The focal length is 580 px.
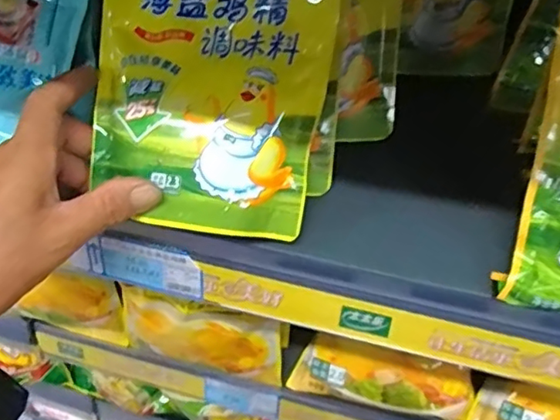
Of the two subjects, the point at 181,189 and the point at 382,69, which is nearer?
the point at 181,189

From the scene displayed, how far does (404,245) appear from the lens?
367 mm

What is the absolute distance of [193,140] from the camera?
33.4 centimetres

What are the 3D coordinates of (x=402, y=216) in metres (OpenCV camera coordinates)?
(0.077, 0.004, 0.376)

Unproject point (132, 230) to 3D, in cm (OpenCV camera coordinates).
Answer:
(-9.5, 1.3, 36.7)

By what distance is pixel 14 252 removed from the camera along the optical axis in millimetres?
295

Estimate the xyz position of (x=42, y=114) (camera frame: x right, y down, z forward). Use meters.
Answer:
(-0.130, -0.052, 0.309)

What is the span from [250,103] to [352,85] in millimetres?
89

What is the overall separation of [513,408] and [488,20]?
0.31 metres

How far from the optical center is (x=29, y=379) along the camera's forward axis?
72.7 centimetres

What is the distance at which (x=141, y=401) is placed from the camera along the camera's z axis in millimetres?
690

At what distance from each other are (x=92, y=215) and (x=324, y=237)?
5.61 inches

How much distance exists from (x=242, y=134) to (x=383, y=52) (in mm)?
121

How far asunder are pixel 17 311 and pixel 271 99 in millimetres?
391

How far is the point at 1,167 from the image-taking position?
11.79 inches

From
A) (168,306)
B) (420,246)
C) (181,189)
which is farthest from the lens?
(168,306)

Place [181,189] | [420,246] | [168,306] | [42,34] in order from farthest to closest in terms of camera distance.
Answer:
1. [168,306]
2. [42,34]
3. [420,246]
4. [181,189]

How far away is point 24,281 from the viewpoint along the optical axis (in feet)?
0.99

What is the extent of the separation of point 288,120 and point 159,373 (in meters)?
0.34

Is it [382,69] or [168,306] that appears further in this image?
[168,306]

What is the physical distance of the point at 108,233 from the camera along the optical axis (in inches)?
14.76

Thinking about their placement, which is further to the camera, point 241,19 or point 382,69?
point 382,69

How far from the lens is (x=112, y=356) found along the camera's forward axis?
1.909 feet
